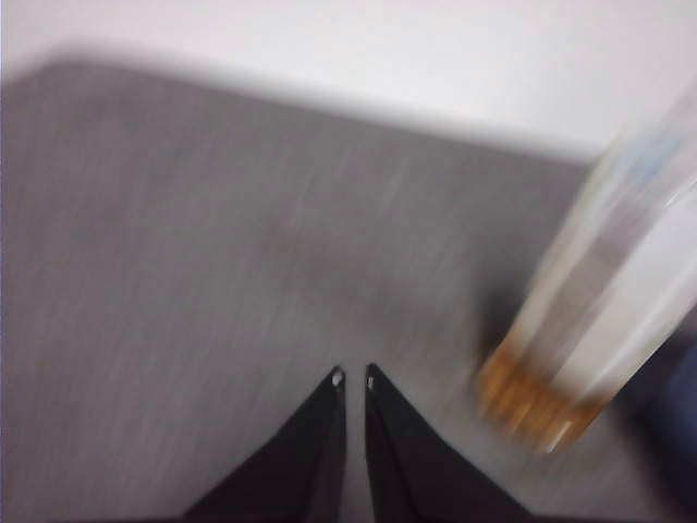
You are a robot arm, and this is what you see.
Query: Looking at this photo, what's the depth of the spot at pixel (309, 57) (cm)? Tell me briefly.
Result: Approximately 66.2 cm.
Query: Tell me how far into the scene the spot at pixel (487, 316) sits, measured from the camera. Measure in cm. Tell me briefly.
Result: Estimated at 38.6 cm.
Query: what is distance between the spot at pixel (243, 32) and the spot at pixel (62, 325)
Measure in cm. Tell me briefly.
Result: About 48.6 cm, straight-line.
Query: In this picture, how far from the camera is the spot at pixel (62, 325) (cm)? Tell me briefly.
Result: I'd estimate 29.1 cm.
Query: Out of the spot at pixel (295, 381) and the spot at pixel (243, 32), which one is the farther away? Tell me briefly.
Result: It would be the spot at pixel (243, 32).
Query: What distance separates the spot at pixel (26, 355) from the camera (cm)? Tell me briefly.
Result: It's about 26.9 cm away.
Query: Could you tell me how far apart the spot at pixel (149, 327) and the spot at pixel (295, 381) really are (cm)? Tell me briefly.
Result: It comes to 9.6 cm.
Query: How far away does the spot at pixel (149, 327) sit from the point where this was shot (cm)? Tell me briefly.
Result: I'd estimate 30.3 cm.
